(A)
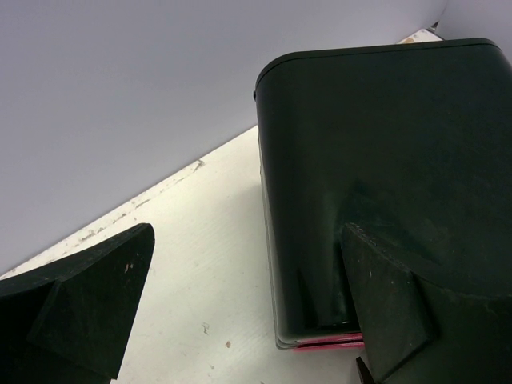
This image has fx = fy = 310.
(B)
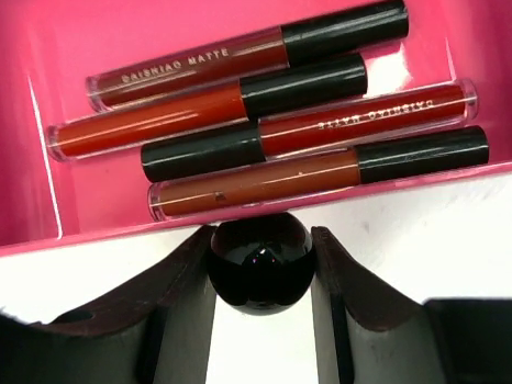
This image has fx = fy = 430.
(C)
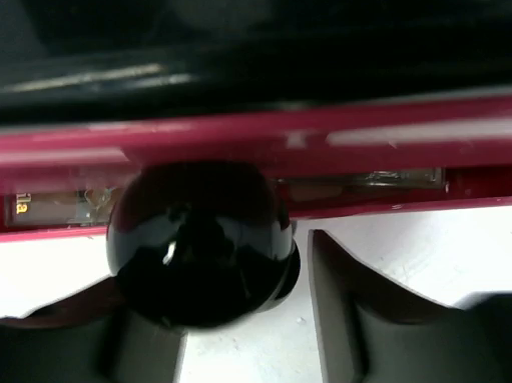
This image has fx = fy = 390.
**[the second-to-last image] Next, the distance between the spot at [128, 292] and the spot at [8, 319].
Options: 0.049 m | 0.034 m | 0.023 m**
0.049 m

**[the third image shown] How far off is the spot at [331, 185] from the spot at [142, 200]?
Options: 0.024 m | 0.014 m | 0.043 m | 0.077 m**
0.077 m

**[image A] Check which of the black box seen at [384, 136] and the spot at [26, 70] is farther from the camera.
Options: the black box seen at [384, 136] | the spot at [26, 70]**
the spot at [26, 70]

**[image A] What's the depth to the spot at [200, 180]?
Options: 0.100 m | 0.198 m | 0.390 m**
0.390 m

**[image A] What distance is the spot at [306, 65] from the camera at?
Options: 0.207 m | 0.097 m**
0.207 m

